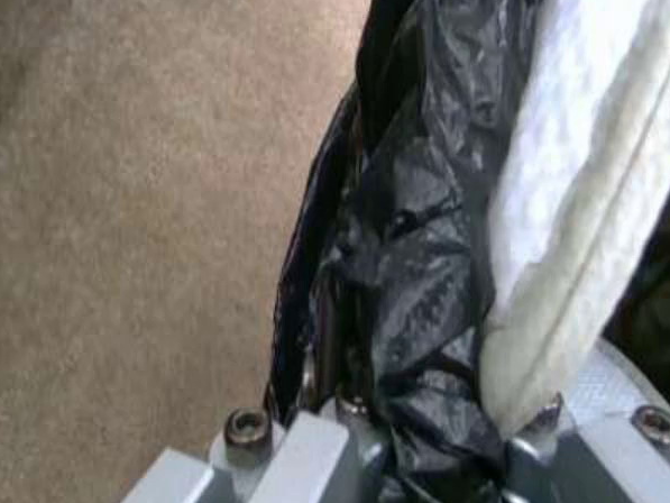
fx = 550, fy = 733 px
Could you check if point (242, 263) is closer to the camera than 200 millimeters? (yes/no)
no
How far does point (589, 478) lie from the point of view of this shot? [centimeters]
8.3 centimeters
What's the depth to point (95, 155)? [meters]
0.446 meters
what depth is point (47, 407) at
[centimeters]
37.9 centimeters
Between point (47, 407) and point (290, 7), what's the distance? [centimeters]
35.9 centimeters
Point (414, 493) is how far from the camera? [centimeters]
9.3 centimeters
